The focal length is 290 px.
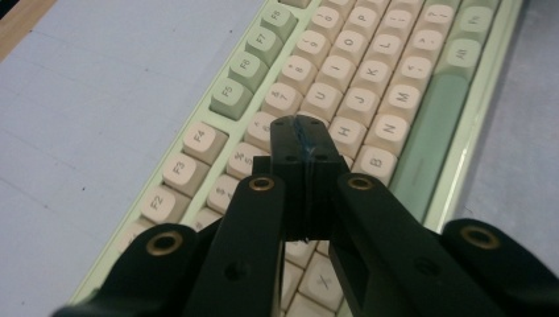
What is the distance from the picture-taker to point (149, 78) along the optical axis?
8.68 inches

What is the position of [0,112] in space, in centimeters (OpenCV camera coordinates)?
(-23.2, -3.8, 23.7)

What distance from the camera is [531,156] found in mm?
147

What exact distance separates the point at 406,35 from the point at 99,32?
0.25 metres

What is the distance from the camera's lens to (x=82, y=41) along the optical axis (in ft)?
0.83

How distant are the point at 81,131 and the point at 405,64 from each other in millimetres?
226

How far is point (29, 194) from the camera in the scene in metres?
0.20

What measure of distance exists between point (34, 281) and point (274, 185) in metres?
0.19

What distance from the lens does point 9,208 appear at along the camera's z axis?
19.8cm

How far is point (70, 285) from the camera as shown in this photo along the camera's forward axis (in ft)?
0.55

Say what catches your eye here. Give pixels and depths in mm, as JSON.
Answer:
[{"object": "letter keys", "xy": [368, 73], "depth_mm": 149}]

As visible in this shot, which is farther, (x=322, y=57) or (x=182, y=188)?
(x=322, y=57)

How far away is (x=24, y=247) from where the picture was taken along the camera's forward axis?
184mm

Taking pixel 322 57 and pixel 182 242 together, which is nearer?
pixel 182 242

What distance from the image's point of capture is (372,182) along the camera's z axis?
0.261ft

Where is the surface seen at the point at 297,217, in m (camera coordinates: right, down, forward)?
(0.005, 0.018, 0.089)

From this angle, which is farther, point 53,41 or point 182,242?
point 53,41

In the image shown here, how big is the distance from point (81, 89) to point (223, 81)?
153 mm
